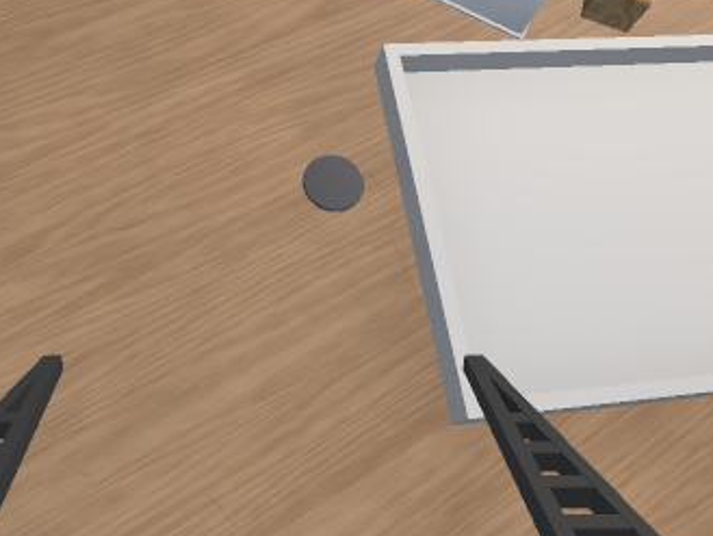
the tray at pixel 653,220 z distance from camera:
31.4cm
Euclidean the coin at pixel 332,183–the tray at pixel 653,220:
13.5cm
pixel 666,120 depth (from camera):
33.6cm
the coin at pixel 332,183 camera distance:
28.5cm
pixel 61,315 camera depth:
24.2cm
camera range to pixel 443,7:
33.4cm
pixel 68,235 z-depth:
25.3cm
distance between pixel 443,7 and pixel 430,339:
15.9cm
